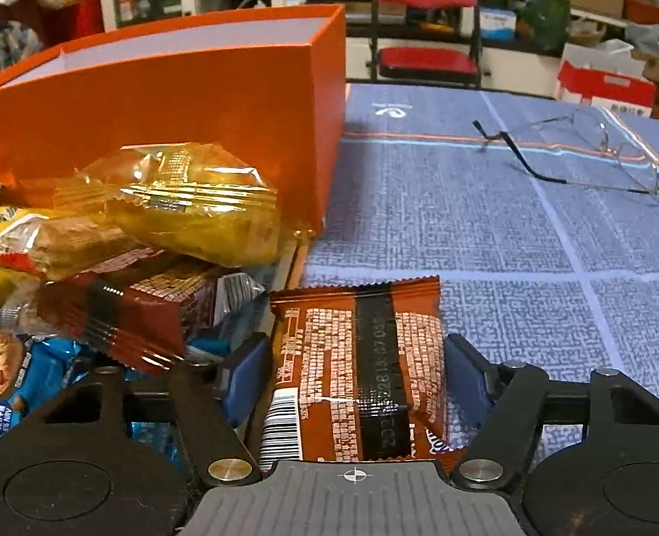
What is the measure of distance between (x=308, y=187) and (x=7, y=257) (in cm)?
14.6

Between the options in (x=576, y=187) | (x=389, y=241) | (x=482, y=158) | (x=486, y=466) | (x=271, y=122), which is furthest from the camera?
(x=482, y=158)

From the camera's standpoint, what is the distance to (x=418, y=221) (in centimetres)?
23.7

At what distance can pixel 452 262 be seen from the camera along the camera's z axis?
0.684 feet

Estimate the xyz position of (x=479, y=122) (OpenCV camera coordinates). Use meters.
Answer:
(0.133, -0.129, 0.349)

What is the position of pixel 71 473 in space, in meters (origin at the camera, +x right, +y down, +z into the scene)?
(-0.041, 0.032, 0.052)

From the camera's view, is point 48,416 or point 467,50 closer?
point 48,416

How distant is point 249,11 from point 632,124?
16.29 inches

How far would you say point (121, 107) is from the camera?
0.18m

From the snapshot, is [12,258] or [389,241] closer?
[12,258]

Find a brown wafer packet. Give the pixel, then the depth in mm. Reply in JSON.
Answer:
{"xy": [358, 357], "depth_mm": 141}

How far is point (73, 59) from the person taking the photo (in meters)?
0.32

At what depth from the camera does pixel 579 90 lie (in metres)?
1.08

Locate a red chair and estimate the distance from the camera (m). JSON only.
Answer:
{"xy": [427, 30], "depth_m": 1.249}

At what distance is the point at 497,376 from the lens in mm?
94

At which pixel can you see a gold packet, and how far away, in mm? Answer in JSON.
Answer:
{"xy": [184, 203], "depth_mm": 118}

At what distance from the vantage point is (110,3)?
1.38m

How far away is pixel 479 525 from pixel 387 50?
1252 mm

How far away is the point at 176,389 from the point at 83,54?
1.263 ft

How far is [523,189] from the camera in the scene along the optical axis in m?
0.26
